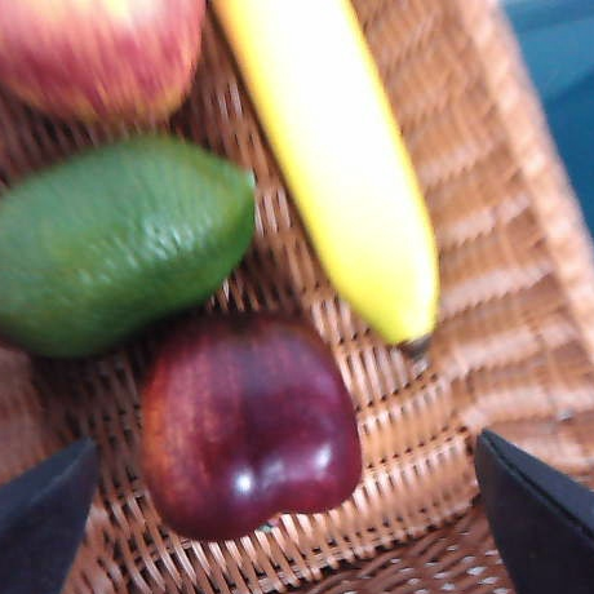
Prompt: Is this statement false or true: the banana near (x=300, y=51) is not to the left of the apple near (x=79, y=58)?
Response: true

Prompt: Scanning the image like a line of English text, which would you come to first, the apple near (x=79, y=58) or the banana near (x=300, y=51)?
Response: the apple

